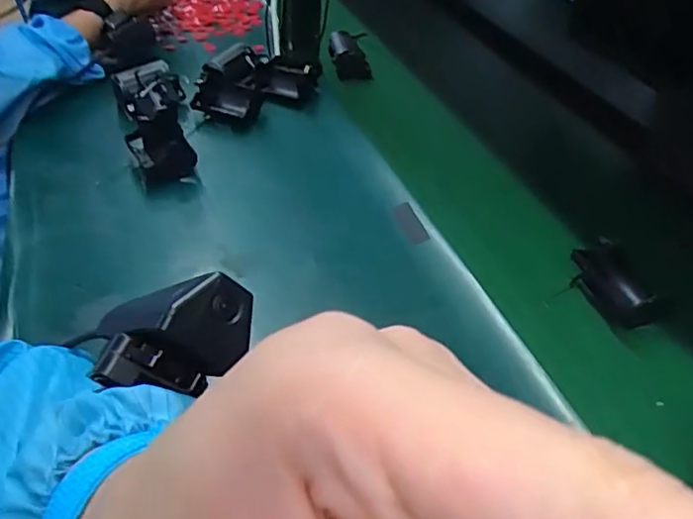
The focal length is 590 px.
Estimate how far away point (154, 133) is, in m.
0.602
